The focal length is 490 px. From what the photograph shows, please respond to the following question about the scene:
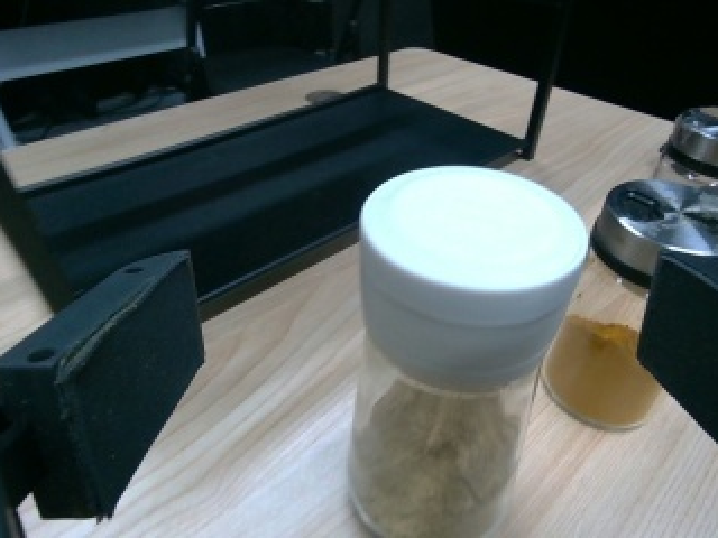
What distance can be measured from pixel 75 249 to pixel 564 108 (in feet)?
1.817

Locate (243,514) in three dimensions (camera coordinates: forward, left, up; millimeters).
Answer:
(220, 52, -111)

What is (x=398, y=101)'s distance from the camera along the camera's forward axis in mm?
592

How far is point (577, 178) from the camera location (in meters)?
0.456

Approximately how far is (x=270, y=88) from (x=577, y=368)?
54.8cm

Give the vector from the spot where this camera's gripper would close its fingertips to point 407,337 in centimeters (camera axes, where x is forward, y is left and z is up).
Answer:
(3.0, 0.1, -1.2)

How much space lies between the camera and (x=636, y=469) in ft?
0.790

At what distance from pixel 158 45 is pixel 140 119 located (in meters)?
1.451

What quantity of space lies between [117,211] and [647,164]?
49.5 centimetres

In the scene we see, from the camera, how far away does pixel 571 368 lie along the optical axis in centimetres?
25.0

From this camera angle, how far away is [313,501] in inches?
8.89

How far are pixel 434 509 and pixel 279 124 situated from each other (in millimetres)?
444

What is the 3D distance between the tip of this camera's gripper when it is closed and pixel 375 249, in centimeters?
3.1

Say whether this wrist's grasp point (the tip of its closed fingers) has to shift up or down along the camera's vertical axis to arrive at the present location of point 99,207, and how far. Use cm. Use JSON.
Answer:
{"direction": "up", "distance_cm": 5.7}

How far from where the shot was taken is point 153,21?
1727mm

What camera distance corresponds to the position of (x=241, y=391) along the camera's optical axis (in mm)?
275

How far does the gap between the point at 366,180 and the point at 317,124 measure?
13.9 cm

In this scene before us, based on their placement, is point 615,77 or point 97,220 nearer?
point 97,220

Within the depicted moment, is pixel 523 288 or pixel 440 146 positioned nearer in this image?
pixel 523 288

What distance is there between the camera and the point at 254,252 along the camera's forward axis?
0.353 metres

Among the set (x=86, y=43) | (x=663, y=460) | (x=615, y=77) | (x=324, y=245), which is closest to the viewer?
(x=663, y=460)

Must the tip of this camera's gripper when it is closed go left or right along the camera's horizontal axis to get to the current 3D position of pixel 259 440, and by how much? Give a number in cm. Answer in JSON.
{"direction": "left", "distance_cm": 6.6}

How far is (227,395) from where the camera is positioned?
0.896 ft

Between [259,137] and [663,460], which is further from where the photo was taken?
[259,137]

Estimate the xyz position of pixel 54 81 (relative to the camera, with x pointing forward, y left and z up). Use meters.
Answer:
(2.249, 1.368, 0.845)

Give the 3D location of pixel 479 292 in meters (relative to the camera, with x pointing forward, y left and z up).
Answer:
(0.127, -0.032, -0.006)

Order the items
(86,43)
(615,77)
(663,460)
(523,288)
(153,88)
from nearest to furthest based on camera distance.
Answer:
1. (523,288)
2. (663,460)
3. (615,77)
4. (86,43)
5. (153,88)
